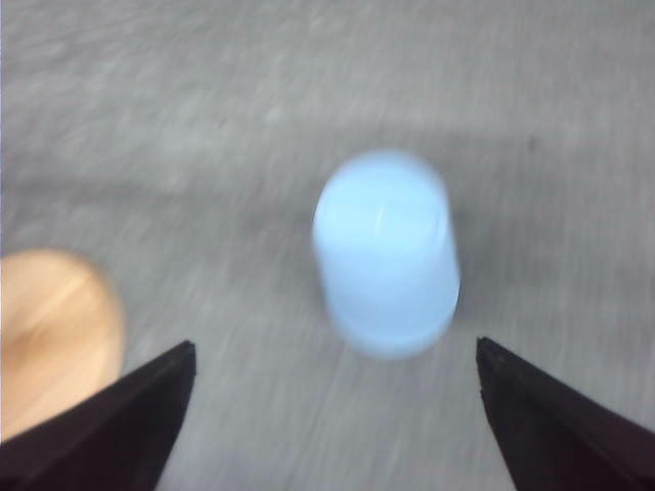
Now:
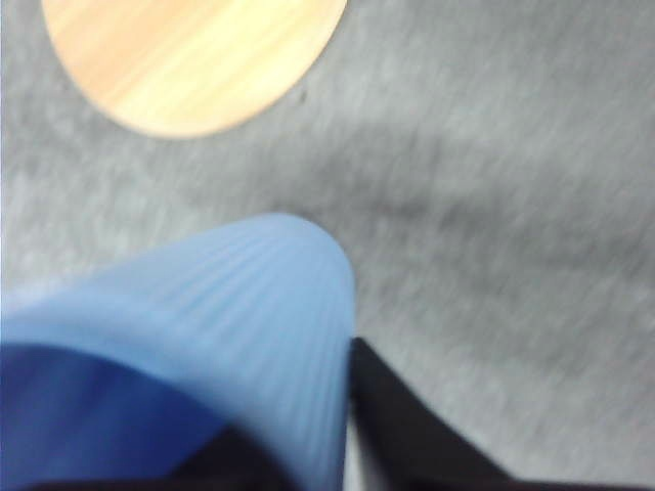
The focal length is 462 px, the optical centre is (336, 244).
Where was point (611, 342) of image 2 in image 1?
out of view
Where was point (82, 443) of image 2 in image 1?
out of view
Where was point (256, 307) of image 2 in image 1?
out of view
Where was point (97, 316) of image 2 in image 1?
out of view
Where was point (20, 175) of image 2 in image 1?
out of view
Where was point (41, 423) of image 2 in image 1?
out of view
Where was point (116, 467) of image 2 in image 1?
out of view
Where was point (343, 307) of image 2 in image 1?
out of view
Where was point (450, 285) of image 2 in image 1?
out of view
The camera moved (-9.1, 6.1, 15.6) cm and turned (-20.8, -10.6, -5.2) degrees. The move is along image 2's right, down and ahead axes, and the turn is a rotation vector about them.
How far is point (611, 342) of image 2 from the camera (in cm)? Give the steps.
Same point in image 1: out of view, so can't triangulate
Depth ≈ 15.0 cm
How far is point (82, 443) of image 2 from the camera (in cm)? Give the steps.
Same point in image 1: out of view, so can't triangulate
Depth ≈ 12.0 cm
